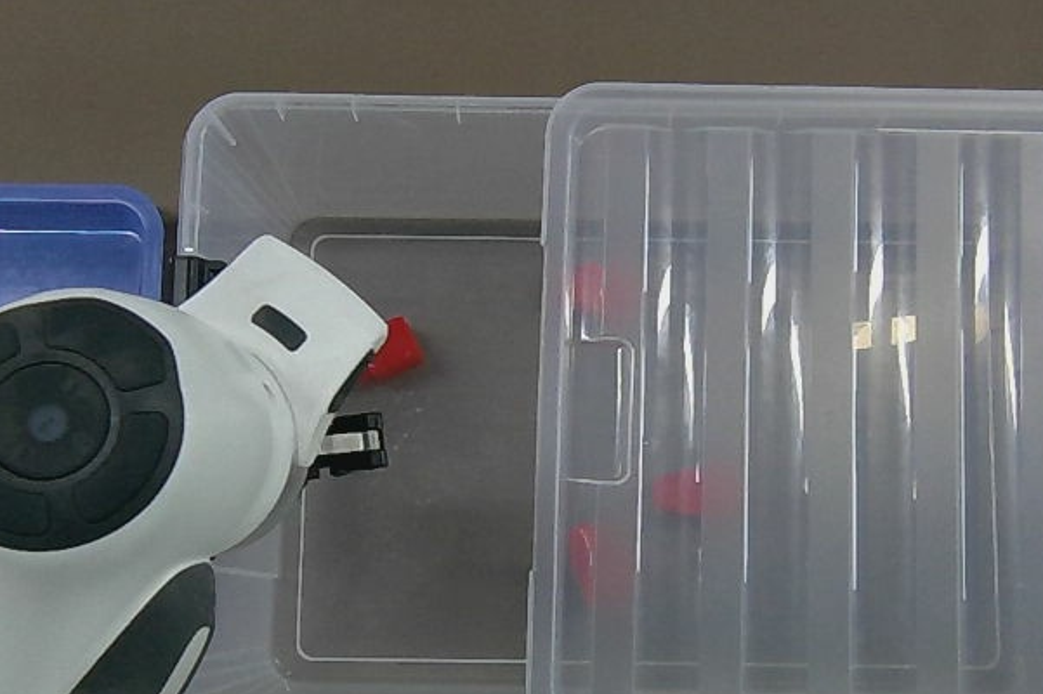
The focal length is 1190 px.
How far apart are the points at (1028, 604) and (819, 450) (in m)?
0.144
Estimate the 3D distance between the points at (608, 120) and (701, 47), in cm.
22.8
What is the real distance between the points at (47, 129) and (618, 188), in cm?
45.8
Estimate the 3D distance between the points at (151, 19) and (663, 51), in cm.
38.5
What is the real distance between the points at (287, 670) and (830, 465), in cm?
40.9
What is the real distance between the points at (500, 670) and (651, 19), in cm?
49.4
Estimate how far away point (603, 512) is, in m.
0.677
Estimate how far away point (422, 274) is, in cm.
87.3
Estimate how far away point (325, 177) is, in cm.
87.8
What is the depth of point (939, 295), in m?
0.693
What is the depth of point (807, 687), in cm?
65.9
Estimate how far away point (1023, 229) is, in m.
0.693
